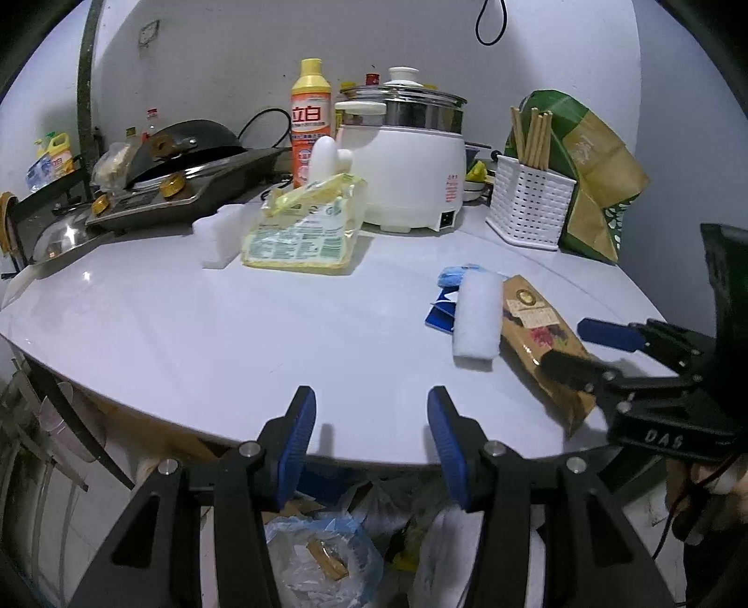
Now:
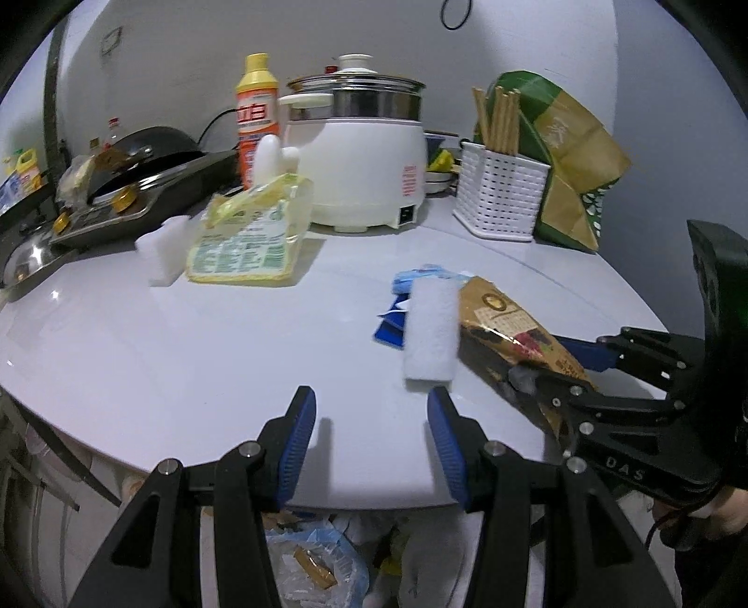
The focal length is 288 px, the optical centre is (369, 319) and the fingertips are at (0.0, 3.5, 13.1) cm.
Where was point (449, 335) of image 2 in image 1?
[495, 320]
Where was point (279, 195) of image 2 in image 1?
[336, 193]
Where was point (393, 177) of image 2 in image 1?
[438, 184]
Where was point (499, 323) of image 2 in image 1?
[523, 316]
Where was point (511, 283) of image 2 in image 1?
[539, 285]
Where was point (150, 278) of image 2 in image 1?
[204, 260]
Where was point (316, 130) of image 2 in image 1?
[370, 135]
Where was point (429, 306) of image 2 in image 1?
[479, 293]
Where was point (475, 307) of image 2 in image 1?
[509, 299]
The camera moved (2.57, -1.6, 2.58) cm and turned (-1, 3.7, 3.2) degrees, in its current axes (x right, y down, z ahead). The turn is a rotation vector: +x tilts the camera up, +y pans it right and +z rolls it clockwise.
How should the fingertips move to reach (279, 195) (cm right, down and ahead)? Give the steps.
In image 1: (336, 193)
Lens distortion: too large to triangulate
Estimated depth ≈ 24.2 cm
Right of the camera ≈ -8.4 cm
Down from the camera ≈ -11.6 cm
Offset = (right, down, depth) − fingertips = (-8.4, -11.6, 24.2) − (0.0, 3.5, 13.1) = (-8.4, -15.1, 11.1) cm
Between the fingers? no
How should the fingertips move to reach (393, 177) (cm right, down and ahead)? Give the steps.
In image 1: (438, 184)
Lens distortion: too large to triangulate
Estimated depth ≈ 27.9 cm
Right of the camera ≈ 2.6 cm
Down from the camera ≈ -15.1 cm
Offset = (right, down, depth) − fingertips = (2.6, -15.1, 27.9) − (0.0, 3.5, 13.1) = (2.6, -18.6, 14.8) cm
Between the fingers? no
